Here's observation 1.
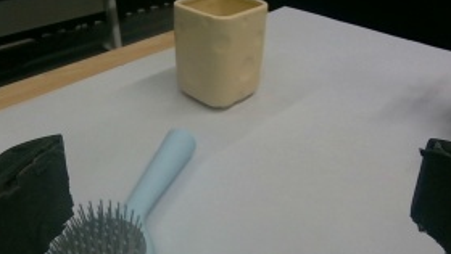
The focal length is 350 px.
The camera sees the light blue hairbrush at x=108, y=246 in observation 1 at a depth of 22.1 cm.
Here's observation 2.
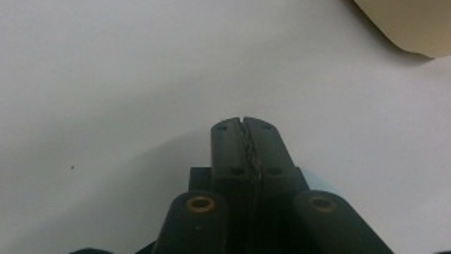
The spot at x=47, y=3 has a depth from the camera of 15.6 cm.
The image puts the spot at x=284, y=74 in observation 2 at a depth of 15.2 cm.
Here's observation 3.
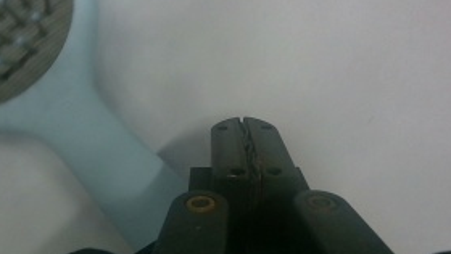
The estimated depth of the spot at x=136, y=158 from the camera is 9.0 cm.
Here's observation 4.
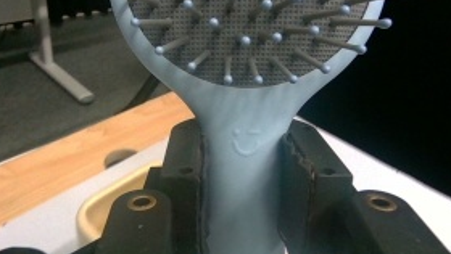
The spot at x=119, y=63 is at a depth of 189.9 cm.
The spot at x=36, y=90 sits 155.1 cm from the camera.
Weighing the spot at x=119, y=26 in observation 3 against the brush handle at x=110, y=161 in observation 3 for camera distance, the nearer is the brush handle at x=110, y=161 in observation 3.
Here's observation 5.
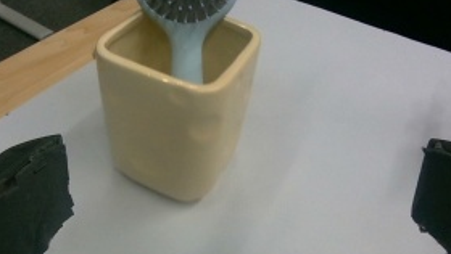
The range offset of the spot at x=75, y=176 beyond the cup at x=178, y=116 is 7.1 cm.
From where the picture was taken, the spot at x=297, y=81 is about 38.6 cm away.
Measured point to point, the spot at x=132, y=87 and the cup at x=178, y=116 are 3.0 cm apart.
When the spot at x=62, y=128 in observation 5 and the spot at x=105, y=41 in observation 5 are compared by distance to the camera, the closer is the spot at x=105, y=41 in observation 5.
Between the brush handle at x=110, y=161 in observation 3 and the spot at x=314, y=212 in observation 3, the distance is 5.2 cm.
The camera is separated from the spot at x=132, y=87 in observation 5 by 19.1 cm.
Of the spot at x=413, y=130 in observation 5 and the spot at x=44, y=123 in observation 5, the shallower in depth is the spot at x=44, y=123 in observation 5.
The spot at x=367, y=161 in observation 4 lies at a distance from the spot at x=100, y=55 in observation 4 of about 174.4 cm.
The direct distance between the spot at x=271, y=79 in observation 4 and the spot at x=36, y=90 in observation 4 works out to 171.3 cm.
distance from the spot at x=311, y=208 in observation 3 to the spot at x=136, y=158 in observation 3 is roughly 4.6 cm
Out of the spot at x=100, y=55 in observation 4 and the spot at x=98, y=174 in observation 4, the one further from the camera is the spot at x=100, y=55 in observation 4.
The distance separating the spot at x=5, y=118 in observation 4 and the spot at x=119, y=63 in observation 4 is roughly 68.9 cm.
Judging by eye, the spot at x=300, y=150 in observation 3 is 12.3 cm from the camera.
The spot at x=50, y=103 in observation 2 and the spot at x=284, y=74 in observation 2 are 9.7 cm apart.
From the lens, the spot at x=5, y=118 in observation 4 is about 137.2 cm away.
